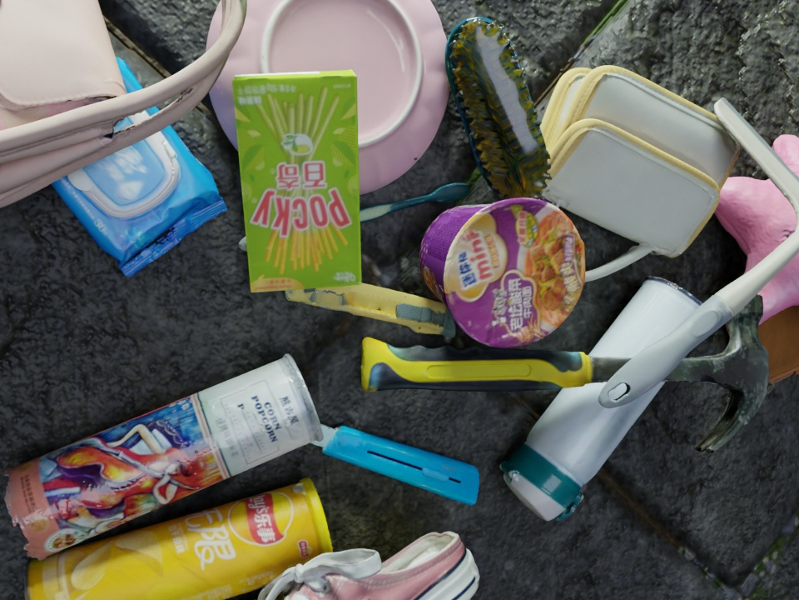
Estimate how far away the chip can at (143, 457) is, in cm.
55.8
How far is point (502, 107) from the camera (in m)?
0.567
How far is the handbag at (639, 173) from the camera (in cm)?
64.5
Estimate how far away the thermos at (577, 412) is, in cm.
66.0
